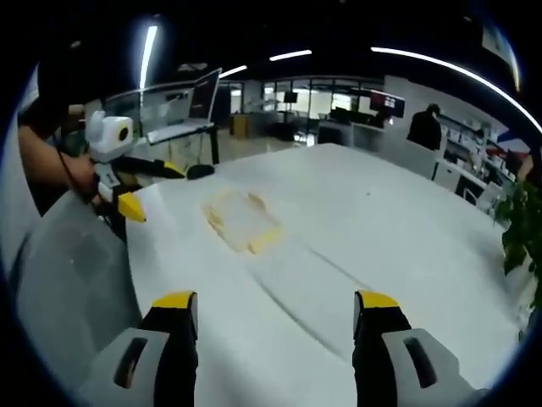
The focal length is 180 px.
Tell me how far it is between the spot at pixel (362, 337) and the spot at pixel (184, 77). Report lengths in centimetres. Tell me briefly.
Answer: Roughly 612 cm in a straight line.
From this vantage point, how far off is the spot at pixel (196, 192), in centimetres? Tell me briefly.
Answer: Approximately 46 cm.
Distance of the spot at pixel (318, 320) from the lens, in centimetres? Tell me briefly.
Answer: 19 cm or so.
What is the depth value of the spot at pixel (212, 99), in centimetres? Tell me briefly.
Answer: 58 cm from the camera.
How far from the camera would you say the spot at pixel (237, 259) is, in centimetres? Tell me briefly.
Answer: 27 cm from the camera.
